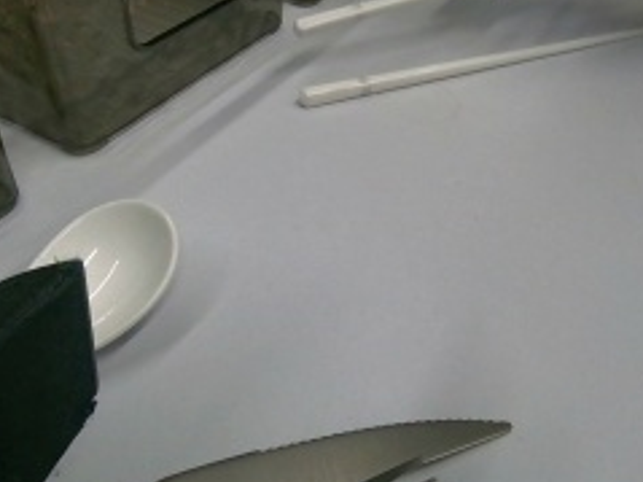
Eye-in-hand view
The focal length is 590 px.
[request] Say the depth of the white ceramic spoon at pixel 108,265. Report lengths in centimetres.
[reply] Close to 18.6 cm.
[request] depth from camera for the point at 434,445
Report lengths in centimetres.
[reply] Depth: 16.1 cm.
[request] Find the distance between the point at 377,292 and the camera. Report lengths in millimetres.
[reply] 200 mm, roughly.
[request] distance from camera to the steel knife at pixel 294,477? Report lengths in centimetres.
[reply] I'd estimate 15.1 cm.
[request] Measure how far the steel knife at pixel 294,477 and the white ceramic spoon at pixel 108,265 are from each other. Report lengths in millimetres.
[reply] 88 mm or so.
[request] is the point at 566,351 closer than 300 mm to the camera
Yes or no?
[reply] Yes
